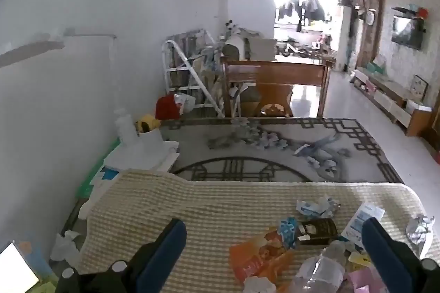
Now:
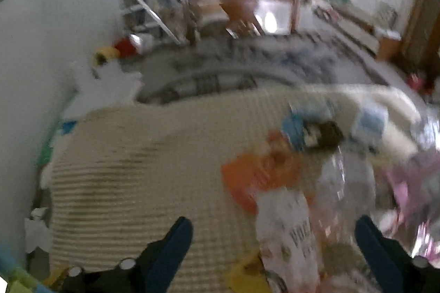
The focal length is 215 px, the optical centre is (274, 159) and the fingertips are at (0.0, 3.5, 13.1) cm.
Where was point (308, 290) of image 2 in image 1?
out of view
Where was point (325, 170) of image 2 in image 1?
[302, 268]
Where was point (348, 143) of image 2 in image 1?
[337, 241]
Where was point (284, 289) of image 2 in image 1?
out of view
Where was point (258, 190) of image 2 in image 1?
[252, 272]
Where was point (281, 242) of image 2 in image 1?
out of view
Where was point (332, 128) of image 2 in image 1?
[328, 225]
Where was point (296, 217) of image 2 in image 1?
out of view
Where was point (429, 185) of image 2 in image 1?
[387, 292]
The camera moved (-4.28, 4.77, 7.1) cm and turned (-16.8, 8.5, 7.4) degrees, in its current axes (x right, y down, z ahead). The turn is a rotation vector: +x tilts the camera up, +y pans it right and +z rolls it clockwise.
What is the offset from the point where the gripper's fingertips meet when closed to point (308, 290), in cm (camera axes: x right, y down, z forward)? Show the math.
In image 1: out of view, so can't triangulate
Estimated depth: about 13.8 cm
Right of the camera: about 2.6 cm
Down from the camera: about 9.9 cm
Offset = (right, down, depth) - fingertips = (2.6, 9.9, 13.8) - (0.0, 3.5, 13.1) = (2.6, 6.4, 0.7) cm
Between the fingers? no
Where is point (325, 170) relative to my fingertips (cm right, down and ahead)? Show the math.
In image 1: (302, 268)
Lens distortion: too large to triangulate
Estimated depth: about 21.4 cm
Right of the camera: about 5.2 cm
Down from the camera: about 1.2 cm
Offset = (right, down, depth) - fingertips = (5.2, 1.2, 21.4) - (0.0, 3.5, 13.1) = (5.2, -2.3, 8.3) cm
Between the fingers? no
